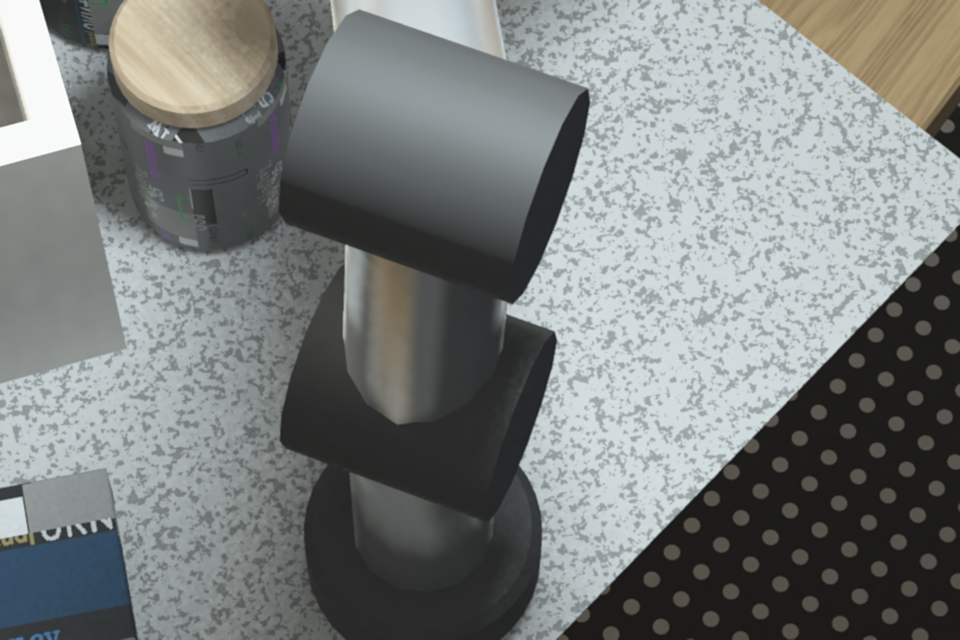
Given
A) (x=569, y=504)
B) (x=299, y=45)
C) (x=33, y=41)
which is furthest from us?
(x=299, y=45)

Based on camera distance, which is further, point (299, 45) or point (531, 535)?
point (299, 45)

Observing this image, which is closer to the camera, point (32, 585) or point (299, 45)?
point (32, 585)

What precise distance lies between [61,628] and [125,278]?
0.156m

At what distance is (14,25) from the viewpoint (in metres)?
1.126

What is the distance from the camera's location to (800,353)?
1263mm

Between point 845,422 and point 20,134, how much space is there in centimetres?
116.2

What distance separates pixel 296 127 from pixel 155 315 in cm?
34.5

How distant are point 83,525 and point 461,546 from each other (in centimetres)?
14.7

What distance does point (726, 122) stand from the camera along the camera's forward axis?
1.305 m

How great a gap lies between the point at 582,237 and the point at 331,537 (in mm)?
172

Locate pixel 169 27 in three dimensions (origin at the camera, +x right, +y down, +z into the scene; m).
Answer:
(-0.113, -0.106, 1.189)

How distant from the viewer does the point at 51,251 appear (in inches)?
46.09

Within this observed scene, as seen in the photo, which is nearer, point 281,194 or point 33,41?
point 281,194

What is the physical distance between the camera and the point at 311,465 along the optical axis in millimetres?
1242

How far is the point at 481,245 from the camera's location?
36.73 inches

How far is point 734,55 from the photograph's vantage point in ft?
4.321

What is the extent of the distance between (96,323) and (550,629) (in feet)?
0.676

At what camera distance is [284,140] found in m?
1.236

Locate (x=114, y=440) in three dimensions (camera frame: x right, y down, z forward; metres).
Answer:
(-0.139, 0.046, 1.246)

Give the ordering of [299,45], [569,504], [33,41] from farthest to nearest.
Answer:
1. [299,45]
2. [569,504]
3. [33,41]

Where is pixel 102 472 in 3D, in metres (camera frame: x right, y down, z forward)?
(-0.140, 0.056, 1.211)

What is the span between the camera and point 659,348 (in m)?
1.263
